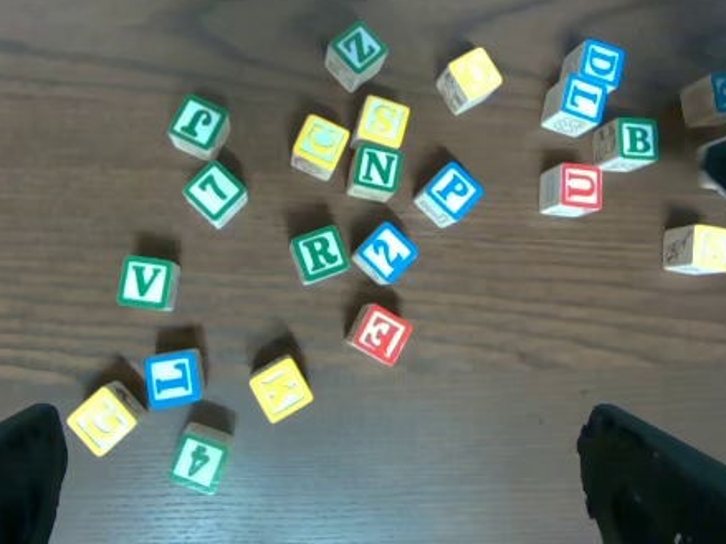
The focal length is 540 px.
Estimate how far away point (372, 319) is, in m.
0.34
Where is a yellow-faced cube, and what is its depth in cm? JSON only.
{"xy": [320, 146], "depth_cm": 35.2}
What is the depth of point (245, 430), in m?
0.35
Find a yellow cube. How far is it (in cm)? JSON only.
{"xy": [278, 386], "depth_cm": 33.0}
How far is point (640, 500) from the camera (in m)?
0.08
